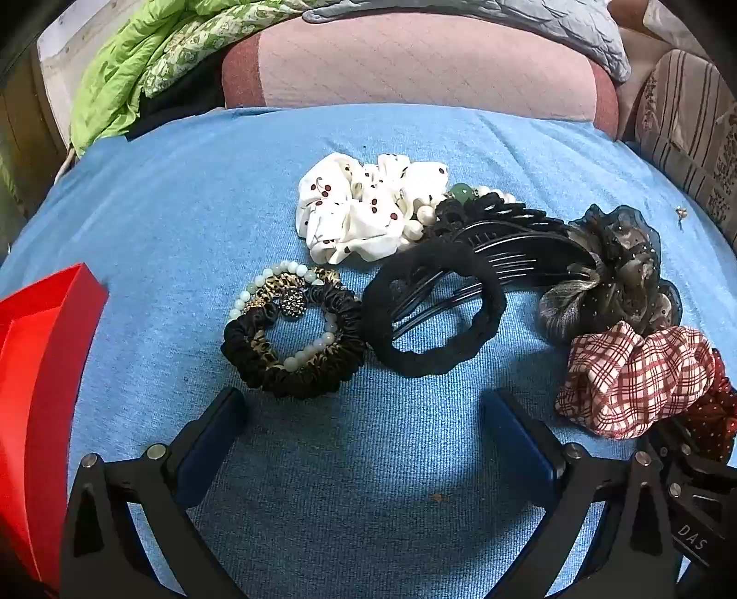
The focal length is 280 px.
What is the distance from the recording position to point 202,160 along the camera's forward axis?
249mm

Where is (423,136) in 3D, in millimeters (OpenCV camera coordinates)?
(57, -172, 243)

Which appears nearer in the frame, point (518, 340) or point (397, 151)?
point (518, 340)

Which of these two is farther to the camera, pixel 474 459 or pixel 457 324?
pixel 457 324

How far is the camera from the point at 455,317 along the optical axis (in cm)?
12.5

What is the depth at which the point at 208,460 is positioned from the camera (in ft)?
0.232

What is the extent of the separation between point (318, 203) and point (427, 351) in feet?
0.288

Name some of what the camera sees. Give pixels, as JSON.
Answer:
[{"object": "red box", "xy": [41, 368]}]

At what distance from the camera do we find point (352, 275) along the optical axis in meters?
0.140

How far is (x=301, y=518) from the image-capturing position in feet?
0.255

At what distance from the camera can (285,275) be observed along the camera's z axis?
132 mm

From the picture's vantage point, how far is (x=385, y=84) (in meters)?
0.349

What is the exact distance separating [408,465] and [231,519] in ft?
0.232

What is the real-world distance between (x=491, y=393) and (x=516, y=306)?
0.170 ft

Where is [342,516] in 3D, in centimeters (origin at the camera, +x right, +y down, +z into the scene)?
(-0.9, 7.2, 7.9)

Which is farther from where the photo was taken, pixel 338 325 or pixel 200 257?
pixel 200 257

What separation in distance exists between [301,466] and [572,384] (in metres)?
0.104

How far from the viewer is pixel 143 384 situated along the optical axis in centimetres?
10.6
